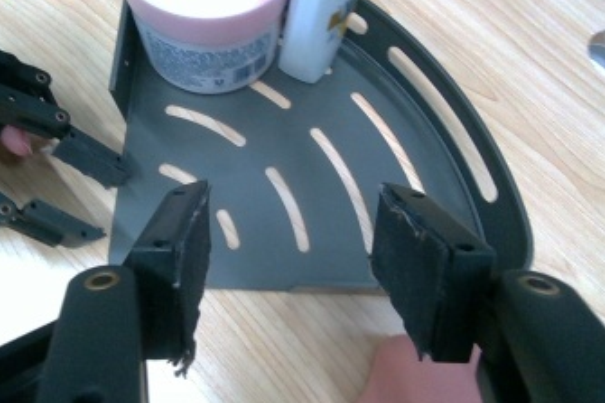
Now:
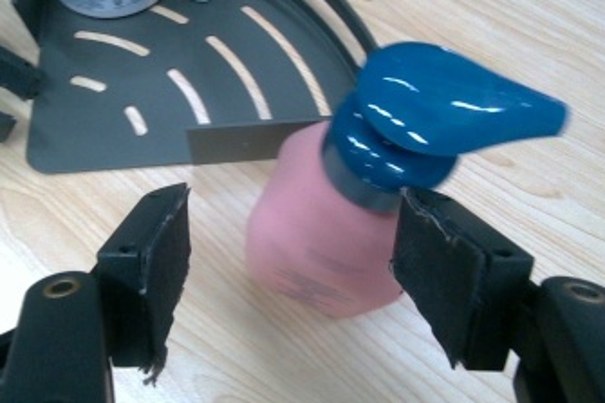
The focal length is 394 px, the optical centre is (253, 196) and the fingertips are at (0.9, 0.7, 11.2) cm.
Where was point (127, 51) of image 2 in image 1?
[222, 138]
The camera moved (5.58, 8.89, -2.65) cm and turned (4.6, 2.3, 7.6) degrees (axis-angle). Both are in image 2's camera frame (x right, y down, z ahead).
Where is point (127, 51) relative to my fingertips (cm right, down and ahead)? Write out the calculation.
In image 1: (222, 138)
Lens distortion: small
Corrected for the turn = (222, 138) rotated by (-4.6, -2.3, -7.6) degrees = (201, 175)
Parallax in y = 175 - 51 = 124 px
Pixels from centre = 175 - 196 = -21 px
Depth = (focal length · move down - pixels from centre · move ahead) / parallax = (394 · 8.89 - (-21) · (-2.65)) / 124 = (3502.66 - 55.65) / 124 = 3447.01 / 124 = 27.8 cm
Right of the camera = (x - centre x) · depth / focal length = (127 - 253) · 27.8 / 394 = -8.9 cm
Down from the camera = (y - centre y) · depth / focal length = (51 - 196) · 27.8 / 394 = -10.2 cm
Offset = (right, down, depth) - fingertips = (-8.9, -10.2, 27.8) - (0.9, 0.7, 11.2) = (-9.8, -10.9, 16.6) cm
Is that point where the fingertips would close? no
